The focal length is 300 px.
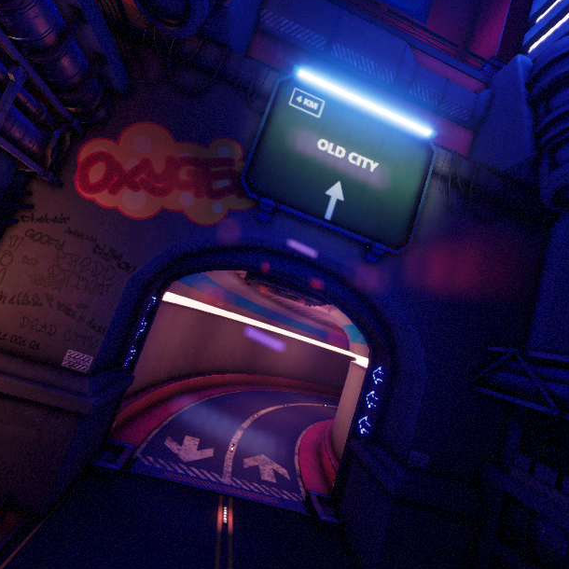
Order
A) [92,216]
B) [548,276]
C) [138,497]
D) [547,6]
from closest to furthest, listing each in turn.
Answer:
[92,216] → [138,497] → [548,276] → [547,6]

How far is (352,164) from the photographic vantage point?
42.2 ft

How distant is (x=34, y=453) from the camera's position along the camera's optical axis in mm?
10097

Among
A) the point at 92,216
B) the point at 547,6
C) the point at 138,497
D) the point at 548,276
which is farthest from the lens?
the point at 547,6

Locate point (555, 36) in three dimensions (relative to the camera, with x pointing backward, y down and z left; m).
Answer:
(-19.47, -16.13, -17.65)

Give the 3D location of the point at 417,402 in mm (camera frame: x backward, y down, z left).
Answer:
(-13279, 5283, -5958)

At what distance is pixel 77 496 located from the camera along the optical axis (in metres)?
11.5

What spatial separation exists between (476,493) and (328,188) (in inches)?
580

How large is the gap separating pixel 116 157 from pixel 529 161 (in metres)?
17.5

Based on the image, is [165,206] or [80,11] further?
[165,206]

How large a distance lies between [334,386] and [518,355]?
45.2m

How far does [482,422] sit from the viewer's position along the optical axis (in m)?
13.5

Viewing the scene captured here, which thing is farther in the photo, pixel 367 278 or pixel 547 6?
pixel 547 6

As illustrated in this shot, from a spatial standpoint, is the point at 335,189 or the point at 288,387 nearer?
the point at 335,189

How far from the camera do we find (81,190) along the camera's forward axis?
11.5 meters

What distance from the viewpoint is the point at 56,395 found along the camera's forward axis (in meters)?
10.1

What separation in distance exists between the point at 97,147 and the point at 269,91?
7.38m

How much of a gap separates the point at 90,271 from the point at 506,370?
1796 centimetres

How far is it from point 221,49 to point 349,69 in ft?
24.1

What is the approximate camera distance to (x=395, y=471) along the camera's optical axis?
1267cm

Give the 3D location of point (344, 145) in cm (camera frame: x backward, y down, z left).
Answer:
(-1289, -600, -260)

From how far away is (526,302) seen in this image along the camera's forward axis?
14.5m

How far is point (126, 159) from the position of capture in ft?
39.0
